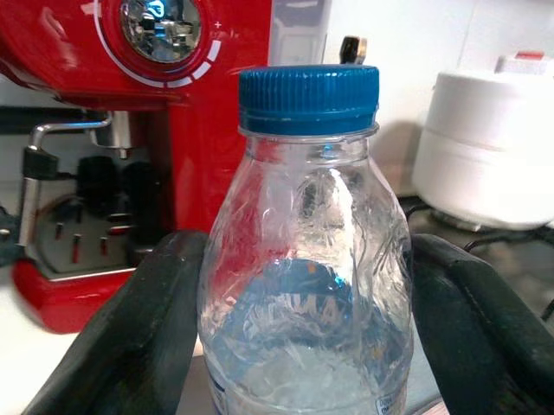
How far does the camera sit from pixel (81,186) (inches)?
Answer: ~16.6 in
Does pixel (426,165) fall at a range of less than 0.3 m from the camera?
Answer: nope
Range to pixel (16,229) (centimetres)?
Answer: ~28.6 cm
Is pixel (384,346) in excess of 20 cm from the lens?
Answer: nope
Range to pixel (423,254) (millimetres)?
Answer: ~86 mm
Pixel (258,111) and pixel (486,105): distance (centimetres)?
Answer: ~41.5 cm
